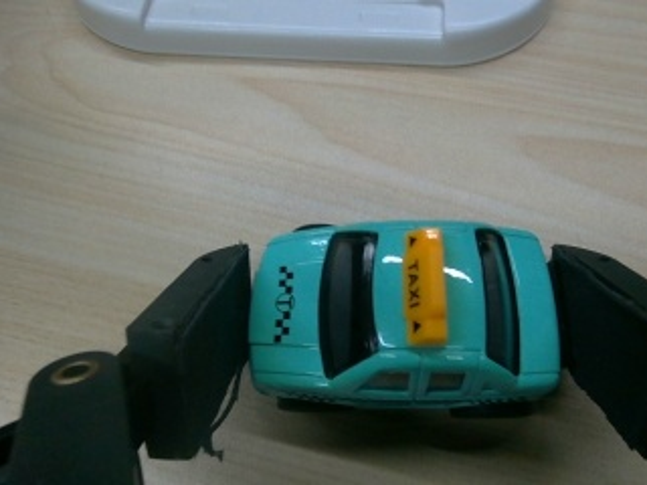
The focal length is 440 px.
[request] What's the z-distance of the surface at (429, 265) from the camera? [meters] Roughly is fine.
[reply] 0.07 meters.
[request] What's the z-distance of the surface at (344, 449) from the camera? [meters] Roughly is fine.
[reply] 0.10 meters.
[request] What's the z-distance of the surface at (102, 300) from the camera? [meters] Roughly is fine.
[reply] 0.12 meters.
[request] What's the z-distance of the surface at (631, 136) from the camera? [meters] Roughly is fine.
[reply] 0.12 meters.
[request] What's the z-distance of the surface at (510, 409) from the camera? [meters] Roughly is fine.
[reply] 0.09 meters.
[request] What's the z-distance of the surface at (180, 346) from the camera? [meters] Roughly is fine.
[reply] 0.06 meters.
